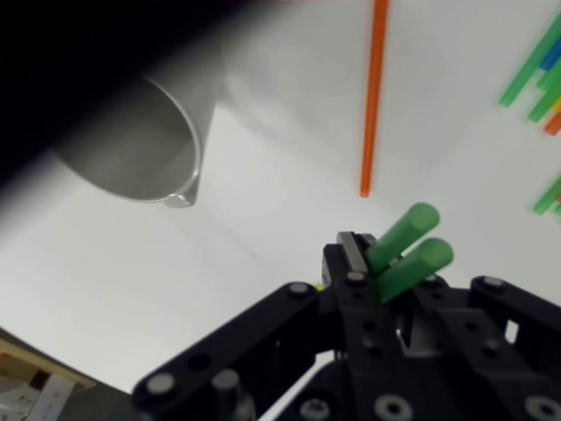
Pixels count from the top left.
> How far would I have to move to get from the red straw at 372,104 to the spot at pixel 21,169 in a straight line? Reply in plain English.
The segment joining the red straw at 372,104 and the spot at pixel 21,169 has a length of 33.4 centimetres.
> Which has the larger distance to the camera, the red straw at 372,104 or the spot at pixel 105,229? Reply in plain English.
Of the red straw at 372,104 and the spot at pixel 105,229, the more remote from the camera is the spot at pixel 105,229.
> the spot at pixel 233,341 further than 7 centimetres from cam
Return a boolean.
true
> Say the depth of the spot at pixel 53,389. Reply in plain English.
The spot at pixel 53,389 appears at a camera distance of 203.9 centimetres.
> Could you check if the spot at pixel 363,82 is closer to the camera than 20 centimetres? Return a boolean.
false
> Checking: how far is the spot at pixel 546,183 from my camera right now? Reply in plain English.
In this image, the depth of the spot at pixel 546,183 is roughly 31.7 centimetres.
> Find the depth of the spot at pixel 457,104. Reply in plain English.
Along the camera's viewing axis, the spot at pixel 457,104 is 28.5 centimetres out.
